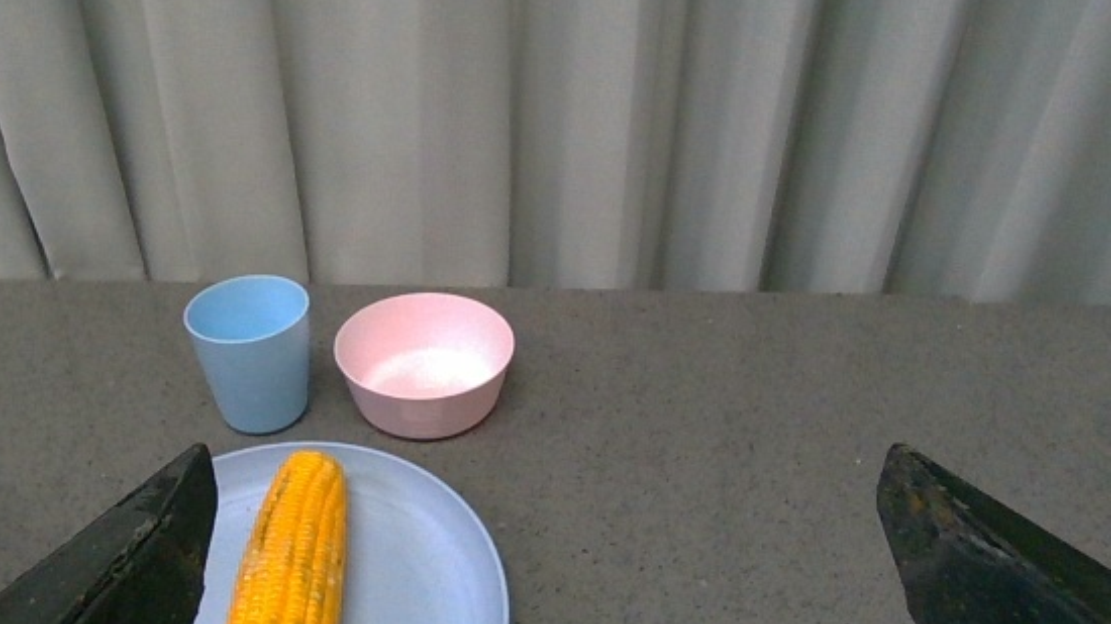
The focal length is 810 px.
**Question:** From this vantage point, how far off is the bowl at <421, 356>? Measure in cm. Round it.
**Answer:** 59 centimetres

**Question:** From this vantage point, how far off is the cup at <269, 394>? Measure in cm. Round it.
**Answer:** 51 centimetres

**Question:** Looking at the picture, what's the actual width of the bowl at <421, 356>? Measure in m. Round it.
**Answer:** 0.11 metres

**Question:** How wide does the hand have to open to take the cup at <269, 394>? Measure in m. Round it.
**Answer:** 0.07 metres

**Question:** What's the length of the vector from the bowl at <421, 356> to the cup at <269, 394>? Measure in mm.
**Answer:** 122 millimetres

